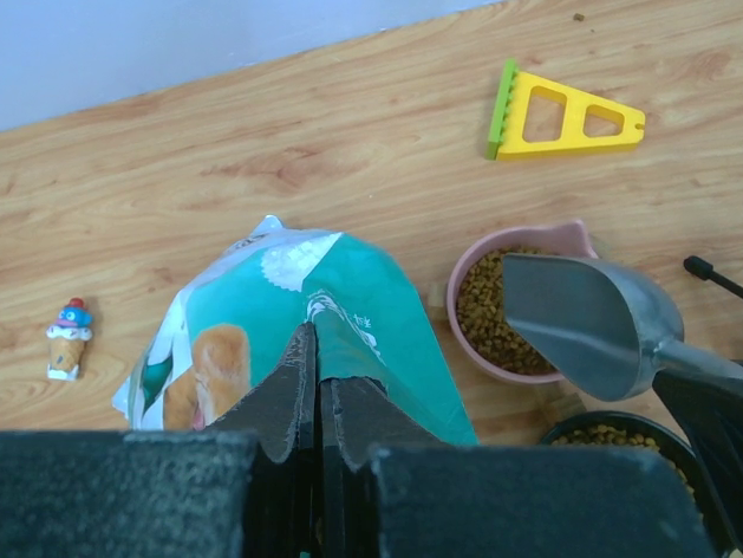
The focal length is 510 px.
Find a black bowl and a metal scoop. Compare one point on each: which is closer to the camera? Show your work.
Black bowl: at (625, 421), depth ≈ 36.3 cm
Metal scoop: at (591, 312), depth ≈ 29.6 cm
Depths: 29.6 < 36.3
Closer to the camera: metal scoop
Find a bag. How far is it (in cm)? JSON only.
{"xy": [291, 277], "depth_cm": 18.2}
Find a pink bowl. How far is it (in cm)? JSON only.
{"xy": [562, 239], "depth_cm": 40.6}
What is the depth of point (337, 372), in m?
0.106
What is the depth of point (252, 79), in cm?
58.5
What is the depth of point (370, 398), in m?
0.093
